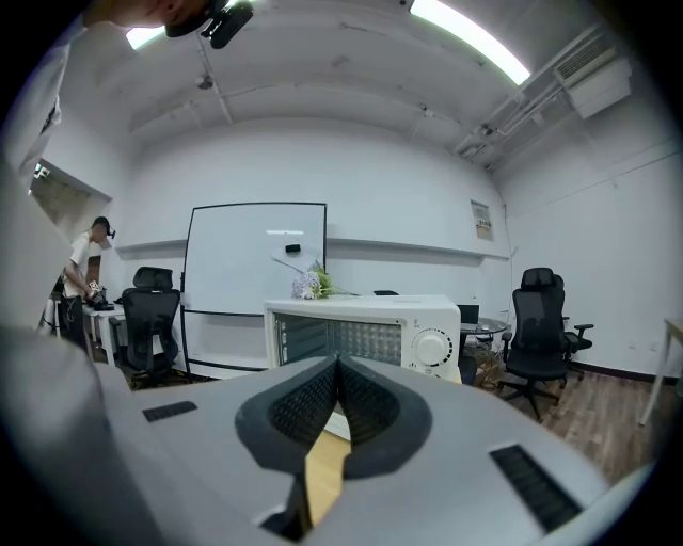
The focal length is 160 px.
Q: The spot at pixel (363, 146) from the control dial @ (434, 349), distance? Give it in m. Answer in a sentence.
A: The spot at pixel (363, 146) and the control dial @ (434, 349) are 2.01m apart.
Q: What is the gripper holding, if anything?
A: Nothing that can be seen
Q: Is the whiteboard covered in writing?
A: No, it's mostly blank.
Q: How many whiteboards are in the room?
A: One
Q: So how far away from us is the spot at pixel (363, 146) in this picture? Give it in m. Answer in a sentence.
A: The camera sees the spot at pixel (363, 146) at a depth of 1.49m.
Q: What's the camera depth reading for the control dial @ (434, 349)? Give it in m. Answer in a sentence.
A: The estimated depth of the control dial @ (434, 349) from the camera is 0.18m.
